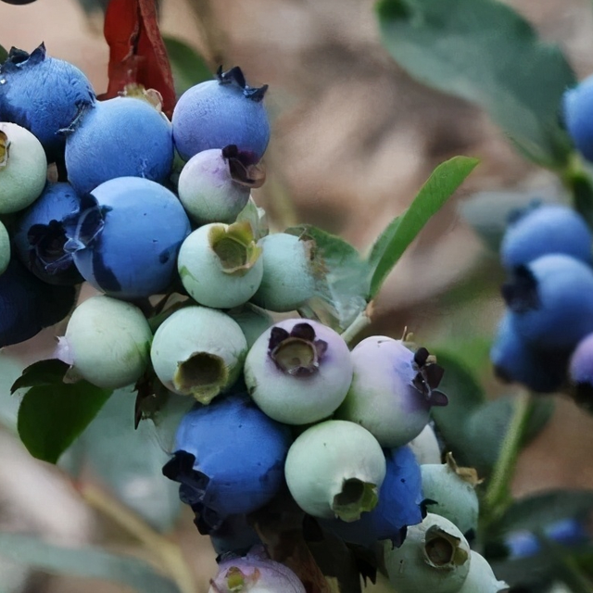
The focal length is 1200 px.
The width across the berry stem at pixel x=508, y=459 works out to 4 mm.
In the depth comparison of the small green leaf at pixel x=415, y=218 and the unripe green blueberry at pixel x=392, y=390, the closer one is the unripe green blueberry.
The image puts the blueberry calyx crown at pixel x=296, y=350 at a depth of 137 mm.
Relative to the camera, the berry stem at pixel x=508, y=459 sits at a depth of 241 mm.
